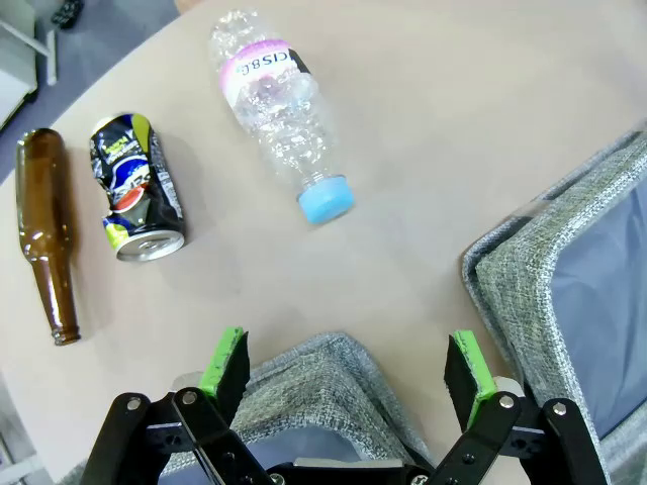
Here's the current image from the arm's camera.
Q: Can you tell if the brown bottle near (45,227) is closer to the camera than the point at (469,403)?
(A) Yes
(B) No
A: (B) No
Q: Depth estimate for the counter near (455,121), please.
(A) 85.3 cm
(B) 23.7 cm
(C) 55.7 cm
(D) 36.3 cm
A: (B) 23.7 cm
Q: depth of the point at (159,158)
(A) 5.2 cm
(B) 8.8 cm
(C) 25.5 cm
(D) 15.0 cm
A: (C) 25.5 cm
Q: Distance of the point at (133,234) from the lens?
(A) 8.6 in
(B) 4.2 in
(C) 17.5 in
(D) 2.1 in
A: (A) 8.6 in
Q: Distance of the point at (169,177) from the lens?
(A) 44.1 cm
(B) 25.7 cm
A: (B) 25.7 cm
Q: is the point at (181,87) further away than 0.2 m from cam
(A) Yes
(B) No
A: (A) Yes
